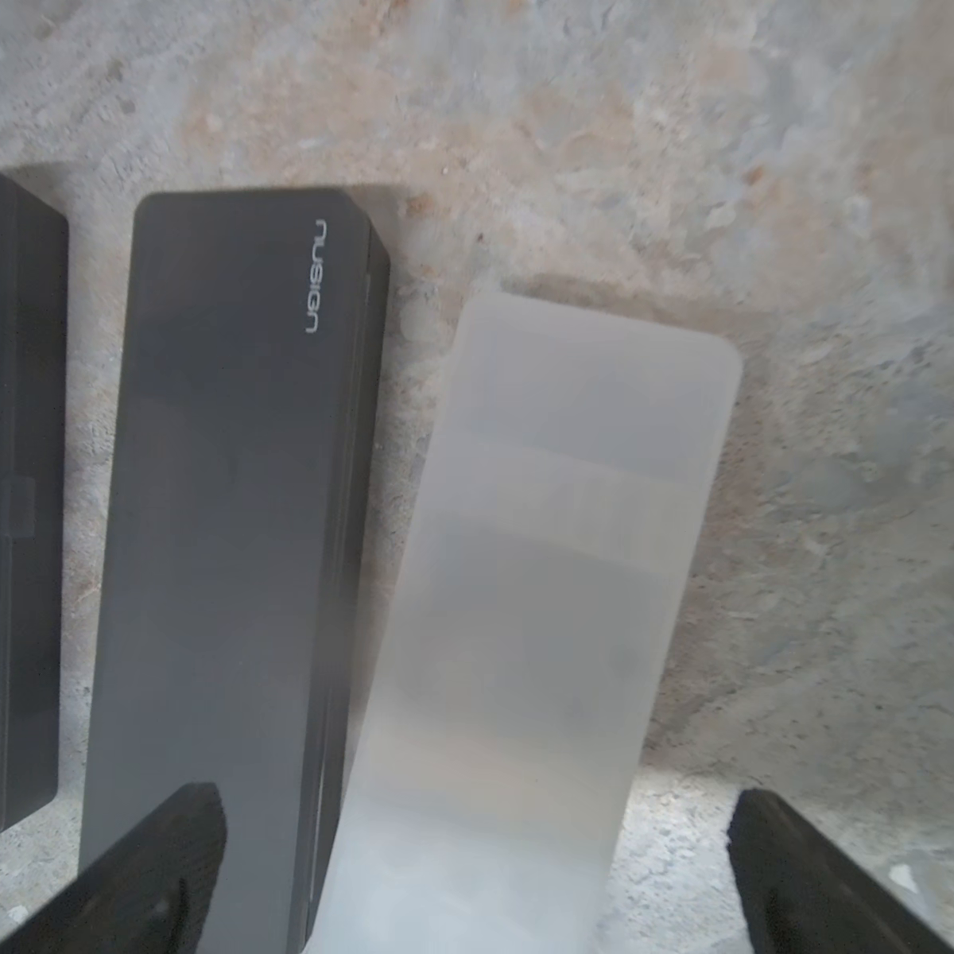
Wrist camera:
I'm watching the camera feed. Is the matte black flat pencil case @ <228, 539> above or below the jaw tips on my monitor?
above

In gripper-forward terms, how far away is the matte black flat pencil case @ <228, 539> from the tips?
approximately 2.6 inches

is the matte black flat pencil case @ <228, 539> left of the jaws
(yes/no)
yes

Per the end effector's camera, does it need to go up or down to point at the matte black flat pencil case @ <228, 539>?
up

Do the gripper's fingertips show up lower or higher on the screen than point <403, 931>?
higher

